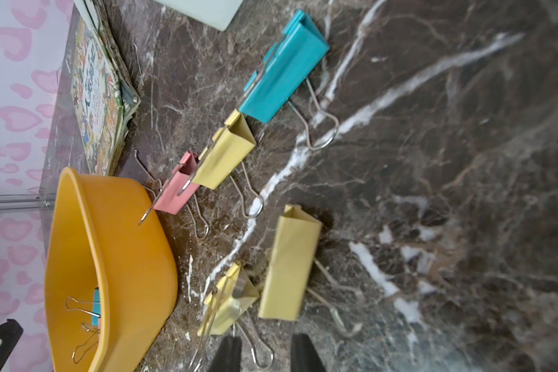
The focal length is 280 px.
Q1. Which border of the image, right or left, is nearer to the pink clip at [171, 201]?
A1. left

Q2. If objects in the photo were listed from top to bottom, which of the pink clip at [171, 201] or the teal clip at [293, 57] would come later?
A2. the pink clip

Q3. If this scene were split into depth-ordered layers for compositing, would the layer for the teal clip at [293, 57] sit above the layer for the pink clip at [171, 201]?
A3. yes

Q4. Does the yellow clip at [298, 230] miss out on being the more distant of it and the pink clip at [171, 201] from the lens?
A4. yes

